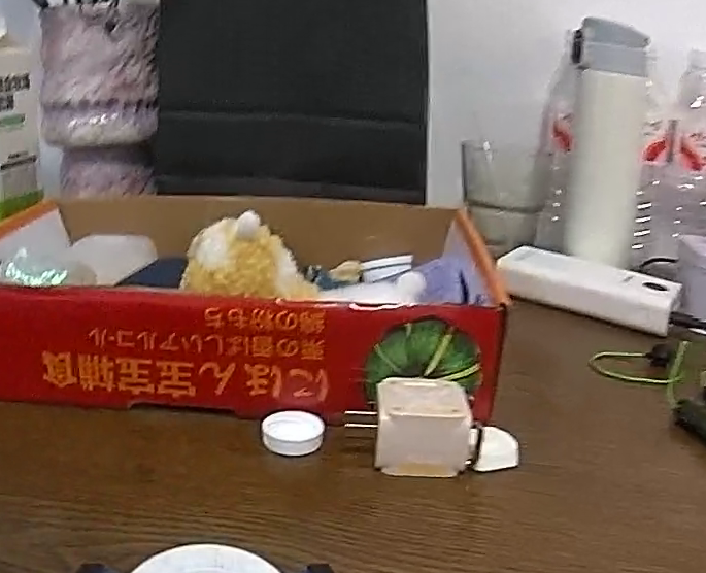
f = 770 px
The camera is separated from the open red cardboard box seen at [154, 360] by 38 cm.
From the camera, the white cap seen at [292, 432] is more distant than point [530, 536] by 5 cm.
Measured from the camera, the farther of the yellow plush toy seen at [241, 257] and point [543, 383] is point [543, 383].
